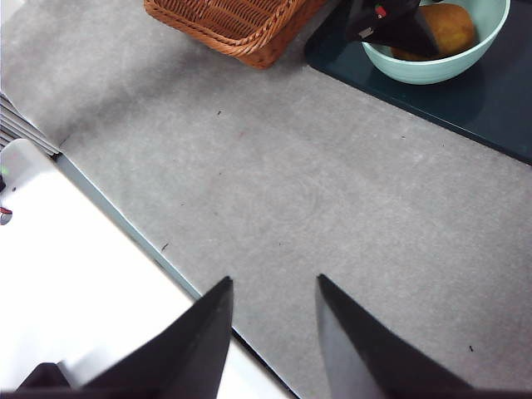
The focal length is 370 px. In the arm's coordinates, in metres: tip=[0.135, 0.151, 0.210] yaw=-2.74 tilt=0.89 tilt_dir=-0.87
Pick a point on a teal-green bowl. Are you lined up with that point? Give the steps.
Teal-green bowl: at (488, 14)
Spot straight below the gripper: (356, 347)
Error right in the image ≈ 0.139 m
Error up in the image ≈ 0.253 m
Image right, in the arm's axes = (cos(yaw), sin(yaw)) = (cos(-2.74), sin(-2.74)) = (-0.920, -0.391)
Image up, in the arm's axes = (-sin(yaw), cos(yaw)) = (0.391, -0.920)
Move = error right × image right + error up × image up = 0.139 × (-0.920, -0.391) + 0.253 × (0.391, -0.920) = (-0.029, -0.287) m
New position = tip + move = (0.135, 0.151) + (-0.029, -0.287) = (0.106, -0.136) m
Distance to move = √((-0.029)² + (-0.287)²) = 0.288 m
Lined up (within 0.02 m)? 0.288 ≥ 0.02, so no
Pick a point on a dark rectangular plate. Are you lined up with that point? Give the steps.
Dark rectangular plate: at (483, 104)
Spot straight below the gripper: (356, 347)
Error right in the image ≈ 0.127 m
Error up in the image ≈ 0.194 m
Image right, in the arm's axes = (cos(yaw), sin(yaw)) = (cos(-2.74), sin(-2.74)) = (-0.920, -0.391)
Image up, in the arm's axes = (-sin(yaw), cos(yaw)) = (0.391, -0.920)
Move = error right × image right + error up × image up = 0.127 × (-0.920, -0.391) + 0.194 × (0.391, -0.920) = (-0.041, -0.228) m
New position = tip + move = (0.135, 0.151) + (-0.041, -0.228) = (0.094, -0.077) m
Distance to move = √((-0.041)² + (-0.228)²) = 0.232 m
Lined up (within 0.02 m)? 0.232 ≥ 0.02, so no
